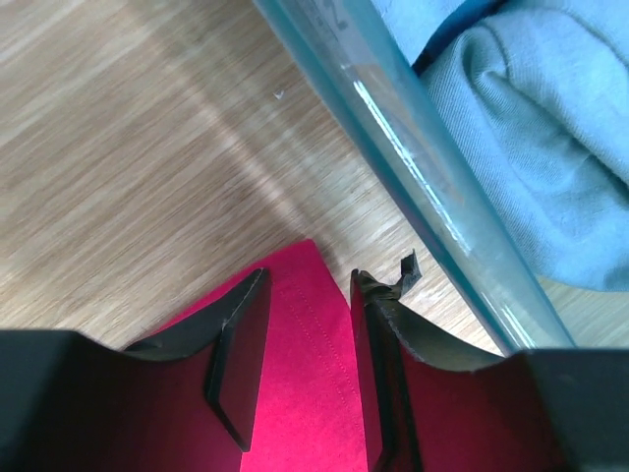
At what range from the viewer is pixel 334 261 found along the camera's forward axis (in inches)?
6.44

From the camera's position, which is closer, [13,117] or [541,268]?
[13,117]

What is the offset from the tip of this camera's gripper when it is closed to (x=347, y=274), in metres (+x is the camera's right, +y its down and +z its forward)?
(0.016, -0.001, 0.017)

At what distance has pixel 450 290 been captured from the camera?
18.1cm

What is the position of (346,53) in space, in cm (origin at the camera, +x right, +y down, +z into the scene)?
(0.5, -2.9, 6.1)

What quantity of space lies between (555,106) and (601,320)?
16.7 centimetres

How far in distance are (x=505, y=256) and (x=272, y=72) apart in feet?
0.338

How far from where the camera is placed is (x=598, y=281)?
0.153m

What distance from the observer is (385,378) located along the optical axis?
0.266ft

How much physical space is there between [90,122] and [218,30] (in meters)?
0.054

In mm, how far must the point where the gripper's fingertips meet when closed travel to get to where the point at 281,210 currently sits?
30

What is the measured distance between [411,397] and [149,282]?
119mm

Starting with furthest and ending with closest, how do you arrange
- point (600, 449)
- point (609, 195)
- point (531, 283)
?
point (609, 195) > point (531, 283) > point (600, 449)

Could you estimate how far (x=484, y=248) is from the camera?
76mm

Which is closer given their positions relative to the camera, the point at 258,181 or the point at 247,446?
the point at 247,446

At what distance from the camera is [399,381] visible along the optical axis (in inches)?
2.69

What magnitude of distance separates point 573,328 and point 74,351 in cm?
23.8

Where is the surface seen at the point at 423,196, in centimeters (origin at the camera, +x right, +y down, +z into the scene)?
(2.0, -0.7, 7.1)

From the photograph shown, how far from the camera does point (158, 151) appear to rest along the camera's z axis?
0.137m

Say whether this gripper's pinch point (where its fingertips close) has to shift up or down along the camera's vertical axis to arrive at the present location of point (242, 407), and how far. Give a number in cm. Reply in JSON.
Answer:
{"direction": "down", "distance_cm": 2.6}

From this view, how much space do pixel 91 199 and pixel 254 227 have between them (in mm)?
59

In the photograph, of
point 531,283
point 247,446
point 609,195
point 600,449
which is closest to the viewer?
point 600,449

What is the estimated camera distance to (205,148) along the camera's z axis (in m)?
0.140

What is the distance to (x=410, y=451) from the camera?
0.068m

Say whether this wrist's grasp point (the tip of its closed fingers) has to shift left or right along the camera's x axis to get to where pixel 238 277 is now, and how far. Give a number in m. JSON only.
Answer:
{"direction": "left", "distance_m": 0.029}

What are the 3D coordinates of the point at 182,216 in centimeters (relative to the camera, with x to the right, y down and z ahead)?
(-5.0, -0.7, 14.5)

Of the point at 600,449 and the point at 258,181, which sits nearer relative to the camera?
the point at 600,449
